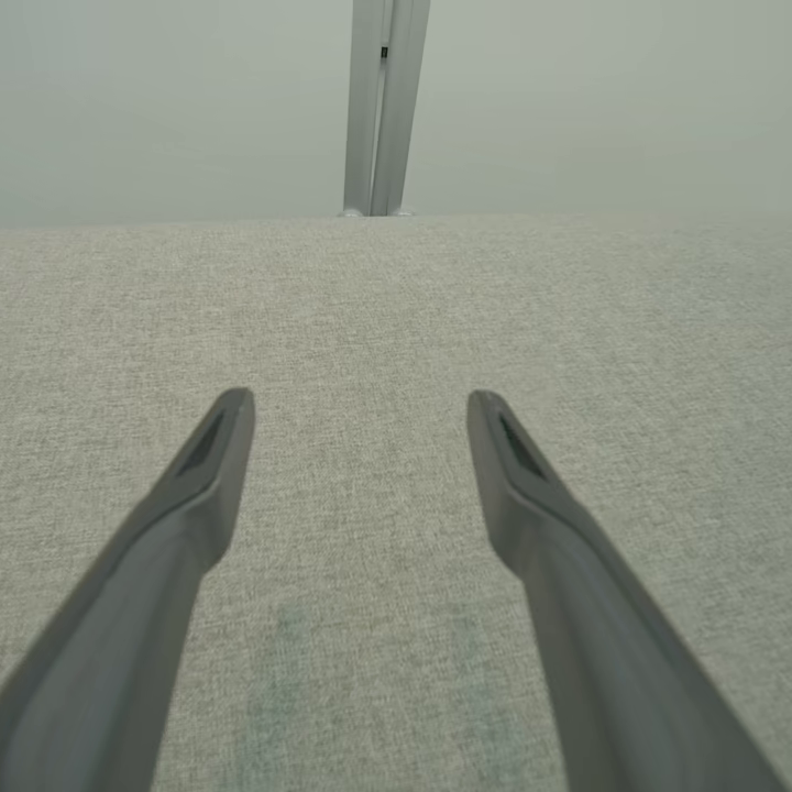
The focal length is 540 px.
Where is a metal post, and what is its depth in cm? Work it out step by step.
Pixel: (394, 105)
Opposite edges: (347, 105), (415, 109)
Apparent span = √((415 − 347)² + (109 − 105)²) = 68 px
Actual span ≈ 7.7 cm
Distance = focal length × actual span / apparent span = 540 × 7.7 / 68 = 61.1 cm
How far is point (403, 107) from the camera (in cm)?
60.1
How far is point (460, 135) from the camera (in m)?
0.633
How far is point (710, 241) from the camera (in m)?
0.363
